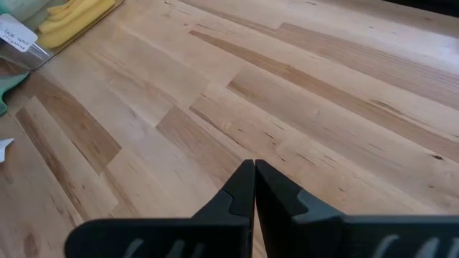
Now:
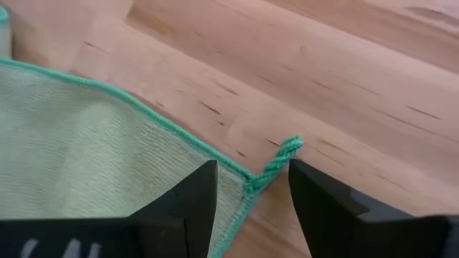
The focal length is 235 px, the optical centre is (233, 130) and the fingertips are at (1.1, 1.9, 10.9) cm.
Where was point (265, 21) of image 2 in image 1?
[301, 96]
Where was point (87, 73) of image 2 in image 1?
[201, 110]
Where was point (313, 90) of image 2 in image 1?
[323, 131]
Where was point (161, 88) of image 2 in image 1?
[242, 122]
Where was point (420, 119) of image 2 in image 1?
[374, 150]
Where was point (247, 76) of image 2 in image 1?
[290, 121]
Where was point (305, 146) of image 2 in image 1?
[317, 158]
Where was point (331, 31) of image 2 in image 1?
[334, 105]
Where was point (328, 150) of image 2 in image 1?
[329, 161]
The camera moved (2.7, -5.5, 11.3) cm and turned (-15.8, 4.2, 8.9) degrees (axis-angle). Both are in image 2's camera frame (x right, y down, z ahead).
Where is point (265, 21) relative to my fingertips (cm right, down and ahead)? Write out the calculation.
Same point in image 1: (301, 96)
Lens distortion: small
Corrected for the turn = (301, 96) rotated by (15.8, -4.2, -8.9) degrees = (276, 17)
Disparity in x = 276 − 265 = 11 px
Pixels from centre = 276 − 233 = 43 px
Depth = (focal length × move right − pixels from centre × move ahead) / disparity = (235 × 2.7 − 43 × 11.3) / 11 = (634.5 − 485.9) / 11 = 148.6 / 11 = 13.5 cm
Right of the camera = (x − centre x) × depth / focal length = (265 − 233) × 13.5 / 235 = 1.8 cm
Down from the camera = (y − centre y) × depth / focal length = (21 − 130) × 13.5 / 235 = -6.3 cm
From the fingertips = (right, down, depth) − fingertips = (1.8, -6.3, 13.5) − (1.1, 1.9, 10.9) = (0.7, -8.2, 2.6) cm
Between the fingers? no
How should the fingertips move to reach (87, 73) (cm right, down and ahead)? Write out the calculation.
Same point in image 1: (201, 110)
Lens distortion: small
Corrected for the turn = (201, 110) rotated by (15.8, -4.2, -8.9) degrees = (172, 48)
Disparity in x = 172 − 87 = 85 px
Pixels from centre = 172 − 233 = -61 px
Depth = (focal length × move right − pixels from centre × move ahead) / disparity = (235 × 2.7 − (-61) × 11.3) / 85 = (634.5 − (-689.3)) / 85 = 1323.8 / 85 = 15.6 cm
Right of the camera ≈ -9.9 cm
Down from the camera ≈ -3.8 cm
From the fingertips = (right, down, depth) − fingertips = (-9.9, -3.8, 15.6) − (1.1, 1.9, 10.9) = (-11.0, -5.7, 4.7) cm
Between the fingers? no
